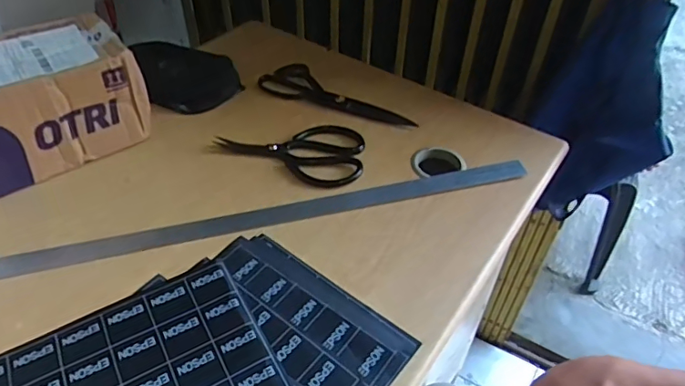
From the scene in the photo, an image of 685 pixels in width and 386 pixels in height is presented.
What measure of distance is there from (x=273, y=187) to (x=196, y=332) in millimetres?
197

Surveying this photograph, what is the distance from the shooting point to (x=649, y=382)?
11.24 inches

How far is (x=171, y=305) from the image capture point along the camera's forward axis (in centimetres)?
48.9

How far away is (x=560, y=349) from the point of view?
1.258 m

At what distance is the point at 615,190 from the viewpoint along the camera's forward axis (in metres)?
1.265

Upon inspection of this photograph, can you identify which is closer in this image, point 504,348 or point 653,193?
point 504,348

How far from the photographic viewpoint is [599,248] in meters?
1.454

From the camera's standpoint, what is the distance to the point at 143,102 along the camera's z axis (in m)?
0.635

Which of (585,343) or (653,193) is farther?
(653,193)

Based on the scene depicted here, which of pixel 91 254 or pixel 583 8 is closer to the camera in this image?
pixel 91 254

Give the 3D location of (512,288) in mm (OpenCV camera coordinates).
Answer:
(383, 215, 1137)

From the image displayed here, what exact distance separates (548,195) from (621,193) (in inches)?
23.41

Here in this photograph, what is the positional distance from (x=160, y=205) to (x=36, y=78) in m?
0.184

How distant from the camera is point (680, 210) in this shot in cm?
168.8

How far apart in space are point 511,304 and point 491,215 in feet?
2.177

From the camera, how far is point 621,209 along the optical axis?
1339 millimetres

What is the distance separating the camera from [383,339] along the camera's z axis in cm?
46.6

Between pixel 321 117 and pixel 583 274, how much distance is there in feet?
3.593

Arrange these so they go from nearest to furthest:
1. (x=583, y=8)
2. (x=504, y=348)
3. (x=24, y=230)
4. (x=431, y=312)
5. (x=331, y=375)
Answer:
(x=331, y=375)
(x=431, y=312)
(x=24, y=230)
(x=583, y=8)
(x=504, y=348)

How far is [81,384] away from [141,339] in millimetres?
57

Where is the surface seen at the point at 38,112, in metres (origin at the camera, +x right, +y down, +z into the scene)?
(-0.336, -0.089, 0.564)

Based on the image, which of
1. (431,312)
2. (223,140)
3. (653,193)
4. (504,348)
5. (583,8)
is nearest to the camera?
(431,312)

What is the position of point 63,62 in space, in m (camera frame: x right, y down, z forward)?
(-0.312, -0.146, 0.570)
